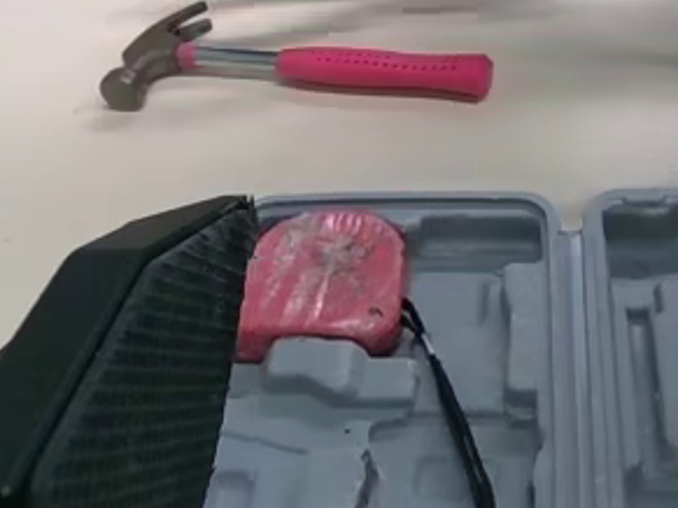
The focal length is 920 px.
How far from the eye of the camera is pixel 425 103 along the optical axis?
40.2cm

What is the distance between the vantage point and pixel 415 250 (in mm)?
335

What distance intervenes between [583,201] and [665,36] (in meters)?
0.121

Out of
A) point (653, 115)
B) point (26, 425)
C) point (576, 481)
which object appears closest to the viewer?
point (26, 425)

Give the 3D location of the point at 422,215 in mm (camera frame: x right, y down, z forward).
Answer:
(32, -14, 339)

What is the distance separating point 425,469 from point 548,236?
0.094 m

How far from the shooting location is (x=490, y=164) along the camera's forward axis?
0.367 m

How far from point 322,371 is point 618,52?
0.692 ft

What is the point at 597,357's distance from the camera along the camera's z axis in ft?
0.922

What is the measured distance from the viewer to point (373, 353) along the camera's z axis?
309mm

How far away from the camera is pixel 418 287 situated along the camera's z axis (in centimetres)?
32.3

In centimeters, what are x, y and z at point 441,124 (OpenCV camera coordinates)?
(4.5, -5.5, 39.1)

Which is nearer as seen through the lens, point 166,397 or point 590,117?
point 166,397

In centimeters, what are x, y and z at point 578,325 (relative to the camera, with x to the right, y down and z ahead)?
(7.8, 2.3, 29.2)

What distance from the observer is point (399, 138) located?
388 mm

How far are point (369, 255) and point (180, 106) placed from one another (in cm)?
15.1

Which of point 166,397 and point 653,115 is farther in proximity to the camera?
point 653,115

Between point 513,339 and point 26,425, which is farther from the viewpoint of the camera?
point 513,339

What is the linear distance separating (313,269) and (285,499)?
0.267 ft

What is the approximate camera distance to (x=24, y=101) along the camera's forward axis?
458 millimetres

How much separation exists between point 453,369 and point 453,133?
12.4 cm

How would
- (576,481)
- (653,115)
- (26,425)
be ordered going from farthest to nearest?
(653,115) → (576,481) → (26,425)

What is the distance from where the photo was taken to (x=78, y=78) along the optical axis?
46.4 centimetres
